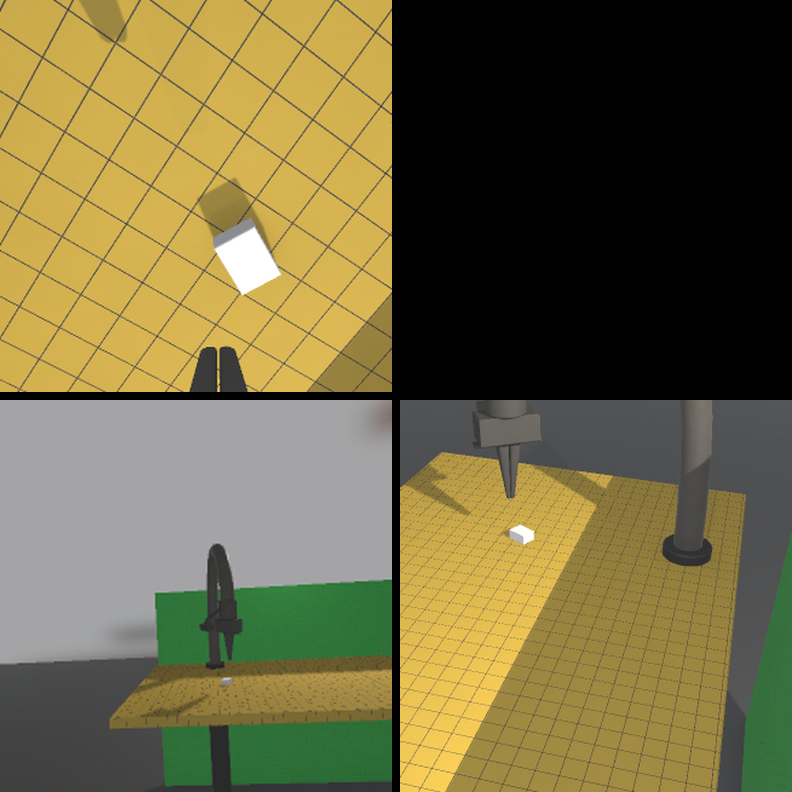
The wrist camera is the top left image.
[INFO] distance between the point at [41, 384] and the block at [246, 256]: 173 millimeters.
[INFO] distance between the point at [314, 93] and the point at [267, 359]: 181 millimeters.
[INFO] distance between the point at [138, 231] and the point at [253, 220]: 72 millimeters.
[INFO] distance between the point at [376, 236] and the point at [100, 29]: 206 millimeters.
